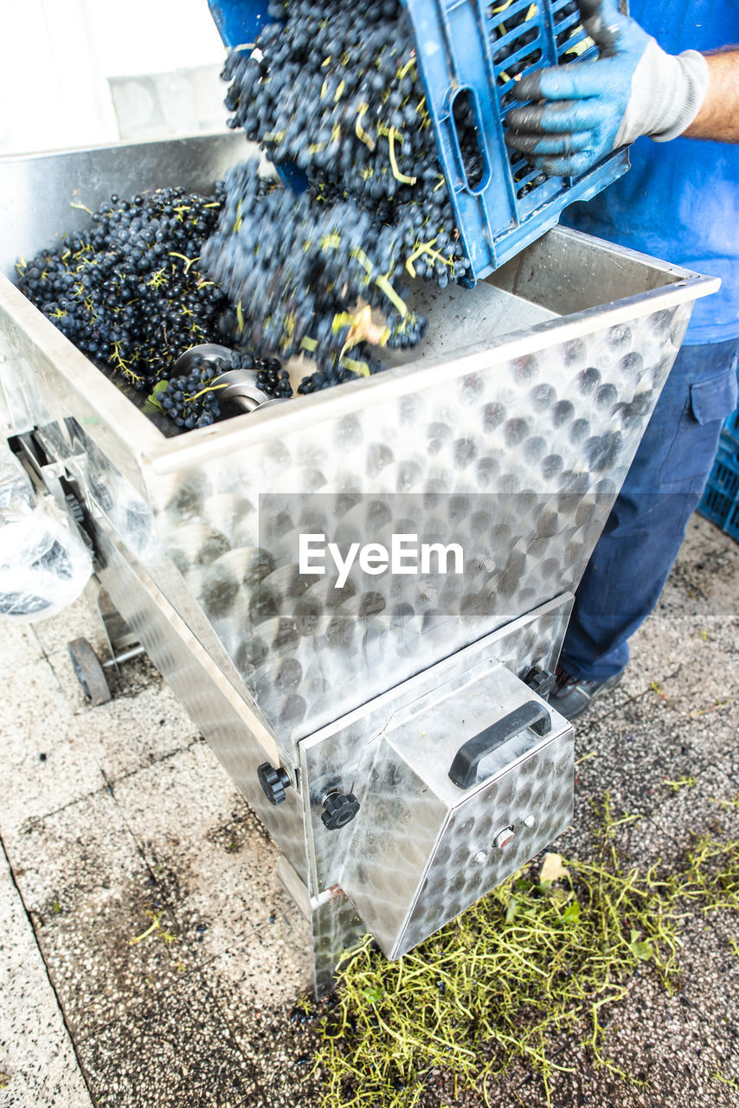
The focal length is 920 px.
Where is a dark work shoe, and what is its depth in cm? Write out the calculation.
Location: (578, 692)
Endpoints: (549, 703), (623, 675)
Size in the image = √((623 − 549)² + (703 − 675)²) = 79 px
Actual size ≈ 14.0 cm
Depth = focal length × actual size ÷ size in the image = 920 × 14.0 ÷ 79 = 163.0 cm
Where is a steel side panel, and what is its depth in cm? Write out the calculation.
Location: (201, 696)
Endpoints: (98, 526), (307, 879)
Size in the image = √((307 − 98)² + (879 − 526)²) = 410 px
Actual size ≈ 52.1 cm
Depth = focal length × actual size ÷ size in the image = 920 × 52.1 ÷ 410 = 116.9 cm
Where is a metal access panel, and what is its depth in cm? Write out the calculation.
Location: (455, 817)
Endpoints: (369, 928), (530, 692)
Size in the image = √((530 − 369)² + (928 − 692)²) = 286 px
Actual size ≈ 31.5 cm
Depth = focal length × actual size ÷ size in the image = 920 × 31.5 ÷ 286 = 101.3 cm
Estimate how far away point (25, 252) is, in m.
1.431
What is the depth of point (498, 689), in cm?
107.2
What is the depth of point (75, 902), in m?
1.353
